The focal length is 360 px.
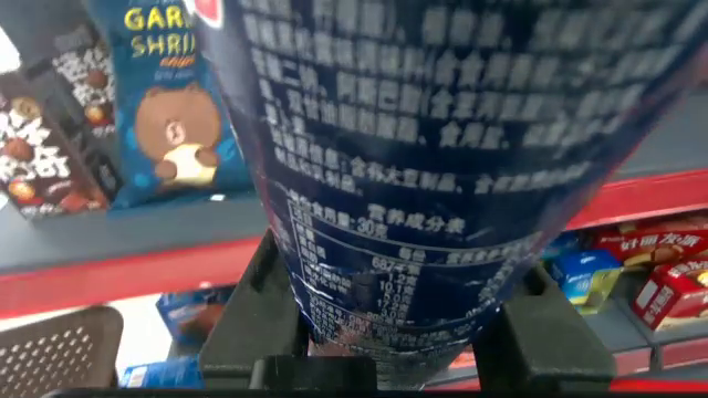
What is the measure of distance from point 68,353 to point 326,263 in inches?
15.36

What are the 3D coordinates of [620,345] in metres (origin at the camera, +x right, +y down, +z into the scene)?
(0.465, 0.249, 0.640)

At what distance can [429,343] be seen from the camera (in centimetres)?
7.7

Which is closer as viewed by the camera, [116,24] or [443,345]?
[443,345]

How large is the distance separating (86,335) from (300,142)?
1.289 feet

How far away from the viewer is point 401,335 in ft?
0.241

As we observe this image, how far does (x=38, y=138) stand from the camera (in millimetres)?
319

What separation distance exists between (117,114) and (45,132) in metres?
0.058

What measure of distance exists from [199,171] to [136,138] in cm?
6.1

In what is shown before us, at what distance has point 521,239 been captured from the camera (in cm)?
5.2

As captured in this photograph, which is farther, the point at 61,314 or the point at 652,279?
the point at 652,279

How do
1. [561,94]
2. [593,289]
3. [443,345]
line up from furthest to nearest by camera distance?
[593,289]
[443,345]
[561,94]

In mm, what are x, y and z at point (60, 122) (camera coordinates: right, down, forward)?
(-258, -72, 319)

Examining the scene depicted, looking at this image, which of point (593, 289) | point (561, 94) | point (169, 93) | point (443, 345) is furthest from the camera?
point (593, 289)

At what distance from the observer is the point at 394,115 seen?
0.122ft

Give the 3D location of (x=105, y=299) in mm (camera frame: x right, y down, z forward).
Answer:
(-229, 88, 334)

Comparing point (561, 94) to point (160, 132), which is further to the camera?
point (160, 132)

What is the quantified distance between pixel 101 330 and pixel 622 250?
32.37 inches

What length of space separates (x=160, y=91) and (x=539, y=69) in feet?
1.159

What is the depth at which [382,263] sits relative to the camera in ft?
0.184

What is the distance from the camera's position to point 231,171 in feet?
1.115

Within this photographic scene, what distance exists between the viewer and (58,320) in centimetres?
32.4

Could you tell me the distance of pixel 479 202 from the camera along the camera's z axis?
4.5cm
